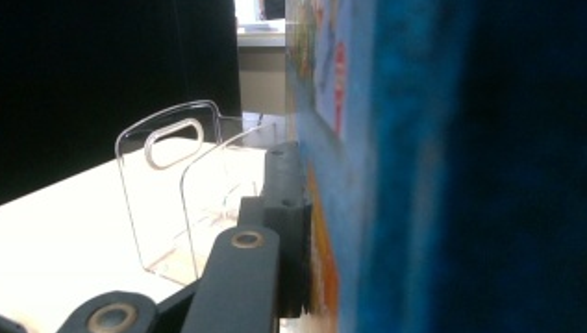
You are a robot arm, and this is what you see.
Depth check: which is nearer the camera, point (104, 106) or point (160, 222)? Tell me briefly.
Point (160, 222) is in front.
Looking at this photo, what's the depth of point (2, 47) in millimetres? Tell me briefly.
Estimated at 1089 mm.
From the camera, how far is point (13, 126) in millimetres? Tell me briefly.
The camera is 1139 mm from point (13, 126).
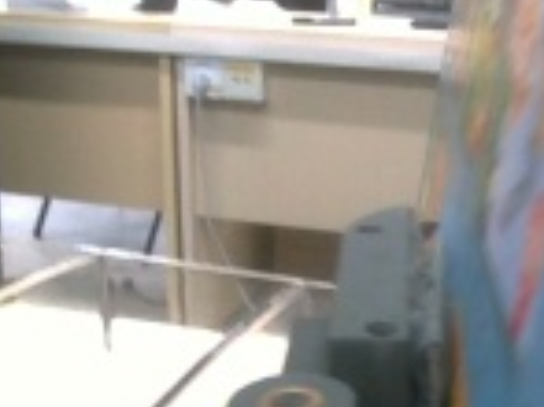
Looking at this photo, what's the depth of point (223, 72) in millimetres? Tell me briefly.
Estimated at 1571 mm.
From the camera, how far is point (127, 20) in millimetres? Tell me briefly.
The camera is 1621 mm from point (127, 20).
